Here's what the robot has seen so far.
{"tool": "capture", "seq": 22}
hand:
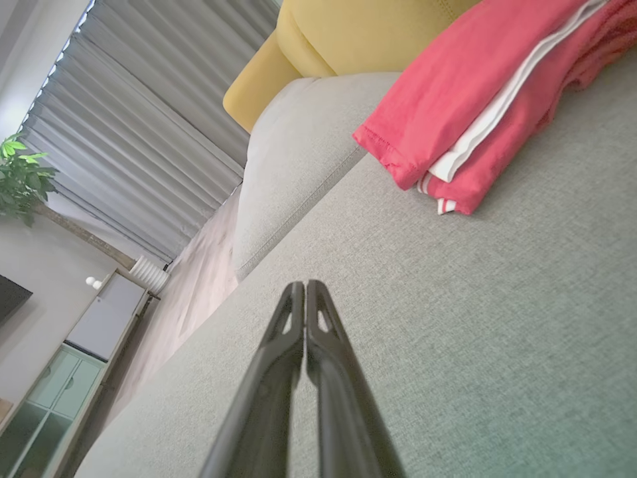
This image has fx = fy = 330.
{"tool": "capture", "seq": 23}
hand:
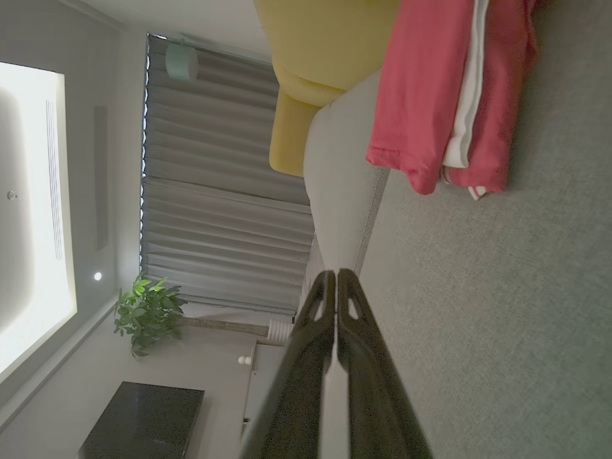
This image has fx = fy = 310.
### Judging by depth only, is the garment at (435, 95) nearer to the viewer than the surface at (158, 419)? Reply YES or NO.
YES

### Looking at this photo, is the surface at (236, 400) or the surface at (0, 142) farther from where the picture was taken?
the surface at (236, 400)

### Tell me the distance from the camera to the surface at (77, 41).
2.77 m

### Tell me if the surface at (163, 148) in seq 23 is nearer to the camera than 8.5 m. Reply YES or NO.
YES

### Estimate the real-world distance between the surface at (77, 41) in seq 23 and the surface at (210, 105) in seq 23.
1.17 m

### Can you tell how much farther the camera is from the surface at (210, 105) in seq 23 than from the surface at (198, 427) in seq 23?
1.00 m

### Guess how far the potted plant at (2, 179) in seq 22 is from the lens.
2.57 m

